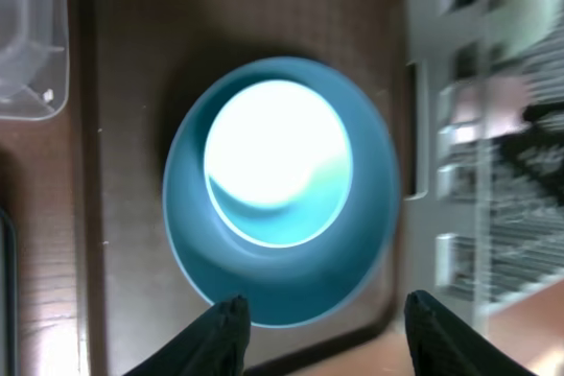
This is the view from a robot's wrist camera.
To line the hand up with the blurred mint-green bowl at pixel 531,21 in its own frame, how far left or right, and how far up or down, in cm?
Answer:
23.5 cm to the right / 7.5 cm up.
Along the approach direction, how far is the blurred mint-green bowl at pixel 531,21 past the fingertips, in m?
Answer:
0.356 m.
